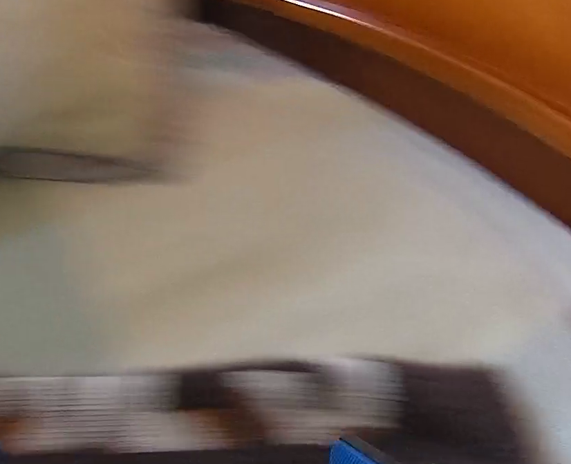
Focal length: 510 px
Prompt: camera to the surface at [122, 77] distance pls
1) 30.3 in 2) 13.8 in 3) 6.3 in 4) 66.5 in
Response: 2)

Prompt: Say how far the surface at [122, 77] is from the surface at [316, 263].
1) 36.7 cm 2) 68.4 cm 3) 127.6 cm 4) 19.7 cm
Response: 4)

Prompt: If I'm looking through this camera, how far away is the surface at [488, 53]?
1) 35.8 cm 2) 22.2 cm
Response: 1)

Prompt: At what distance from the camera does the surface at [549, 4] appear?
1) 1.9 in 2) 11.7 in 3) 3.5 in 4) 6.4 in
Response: 2)

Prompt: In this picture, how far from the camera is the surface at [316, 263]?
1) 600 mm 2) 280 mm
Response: 2)

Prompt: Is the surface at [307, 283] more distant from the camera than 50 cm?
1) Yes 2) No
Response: 2)

